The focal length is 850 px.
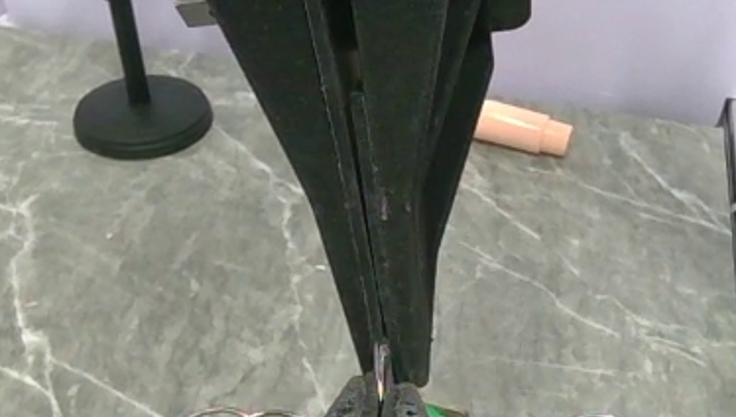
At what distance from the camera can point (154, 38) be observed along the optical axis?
2.838 feet

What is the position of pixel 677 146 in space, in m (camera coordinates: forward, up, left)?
(0.699, 0.051, -0.258)

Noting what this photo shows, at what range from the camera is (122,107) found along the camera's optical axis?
71.9cm

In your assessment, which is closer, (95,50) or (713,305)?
(713,305)

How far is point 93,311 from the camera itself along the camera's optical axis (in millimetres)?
549

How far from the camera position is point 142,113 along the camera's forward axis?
0.713 meters

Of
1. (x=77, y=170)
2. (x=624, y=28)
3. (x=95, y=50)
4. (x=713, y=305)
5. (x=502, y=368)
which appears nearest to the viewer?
(x=502, y=368)

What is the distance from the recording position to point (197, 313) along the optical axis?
0.547 m

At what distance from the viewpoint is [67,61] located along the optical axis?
2.651 ft

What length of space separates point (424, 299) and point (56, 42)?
759 millimetres

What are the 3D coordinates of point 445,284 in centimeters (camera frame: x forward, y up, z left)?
(56.8, -5.2, -5.3)

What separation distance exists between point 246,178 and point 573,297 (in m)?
0.266

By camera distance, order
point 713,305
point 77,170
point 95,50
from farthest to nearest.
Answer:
point 95,50, point 77,170, point 713,305

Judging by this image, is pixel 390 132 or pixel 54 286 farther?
pixel 54 286

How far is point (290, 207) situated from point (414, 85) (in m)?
0.498

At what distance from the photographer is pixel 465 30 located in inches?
6.56

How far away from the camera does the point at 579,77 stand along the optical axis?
2.565 ft

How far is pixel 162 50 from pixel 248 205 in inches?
11.80

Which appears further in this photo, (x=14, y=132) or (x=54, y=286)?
(x=14, y=132)

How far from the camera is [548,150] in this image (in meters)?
0.680

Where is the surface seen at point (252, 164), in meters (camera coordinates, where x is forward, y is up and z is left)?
(0.680, 0.033, 0.089)

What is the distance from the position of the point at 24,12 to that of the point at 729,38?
26.26 inches

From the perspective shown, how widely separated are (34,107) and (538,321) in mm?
469
